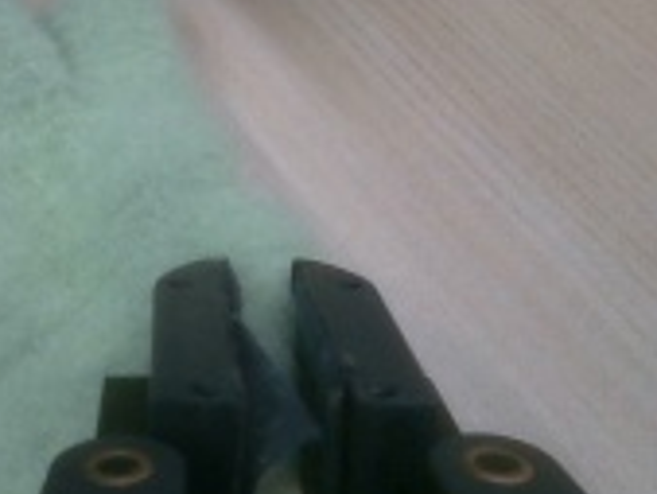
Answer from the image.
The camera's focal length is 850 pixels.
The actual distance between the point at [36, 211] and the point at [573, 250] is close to 78 millimetres.
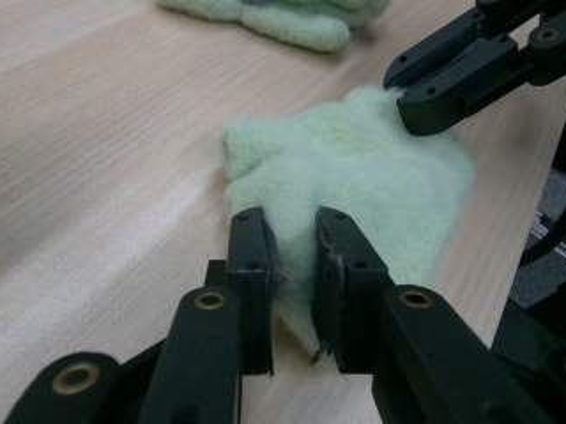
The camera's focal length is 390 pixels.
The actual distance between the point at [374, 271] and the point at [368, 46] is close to 167 millimetres.
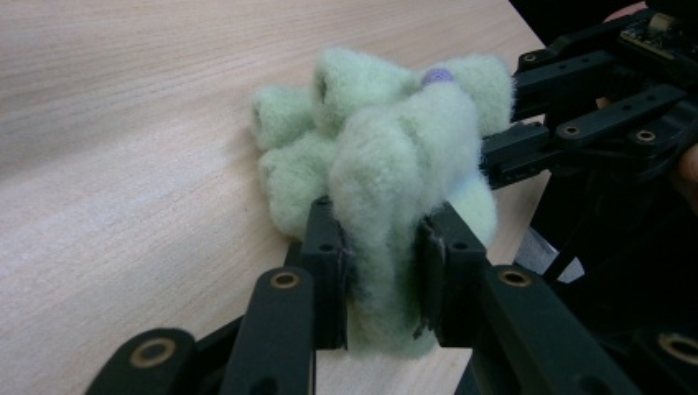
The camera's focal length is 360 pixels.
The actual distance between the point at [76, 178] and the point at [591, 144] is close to 168 millimetres.
